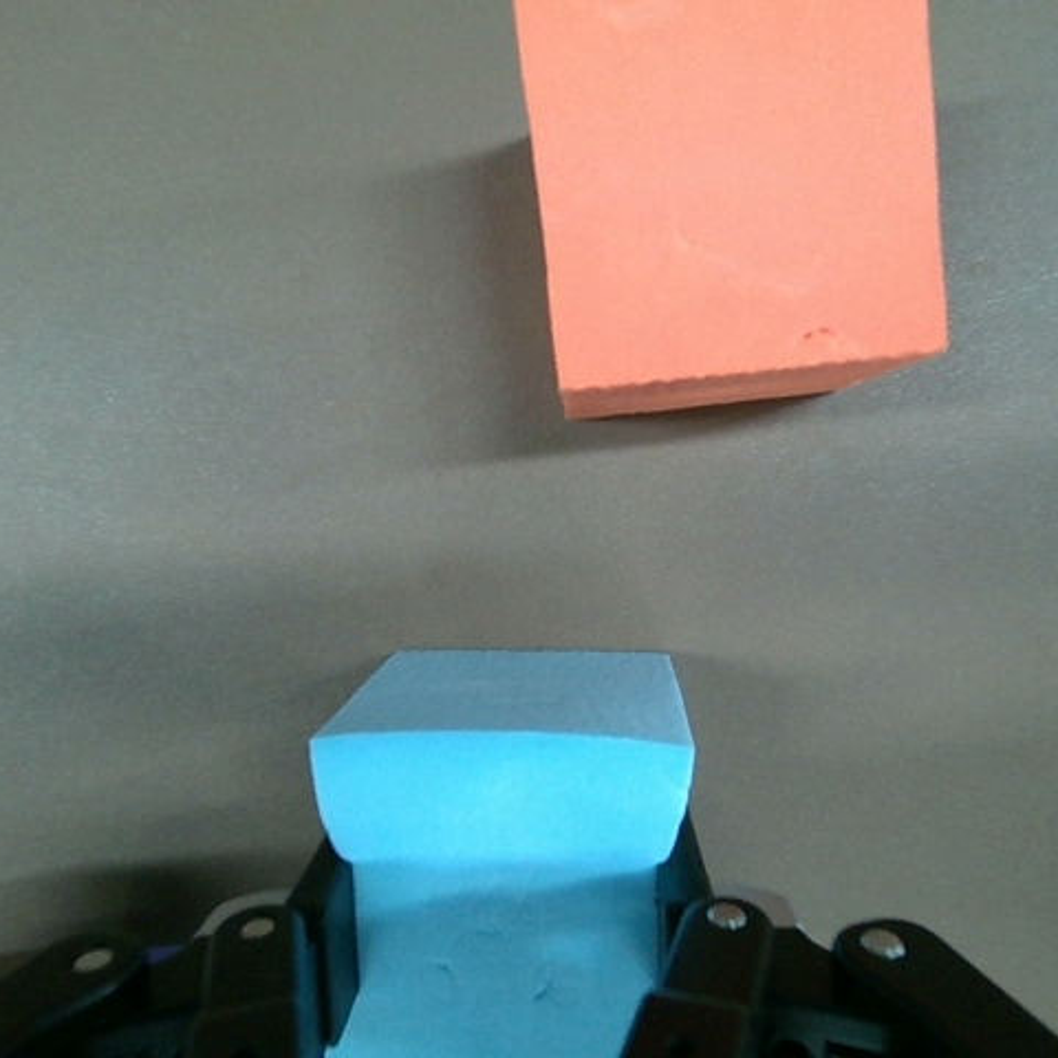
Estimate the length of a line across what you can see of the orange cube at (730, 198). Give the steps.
True size ≈ 5.8 cm
Edge pixels: (542, 210), (937, 185)
Apparent size = √((937 − 542)² + (210 − 185)²) = 396 px
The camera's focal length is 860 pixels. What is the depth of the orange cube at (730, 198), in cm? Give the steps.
Distance from the camera = focal length × true size ÷ apparent size = 860 × 5.8 ÷ 396 = 12.6 cm
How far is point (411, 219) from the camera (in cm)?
18.4
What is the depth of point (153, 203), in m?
0.18
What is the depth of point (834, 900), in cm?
19.2
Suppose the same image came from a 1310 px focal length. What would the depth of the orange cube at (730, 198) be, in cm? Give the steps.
Distance from the camera = focal length × true size ÷ apparent size = 1310 × 5.8 ÷ 396 = 19.2 cm
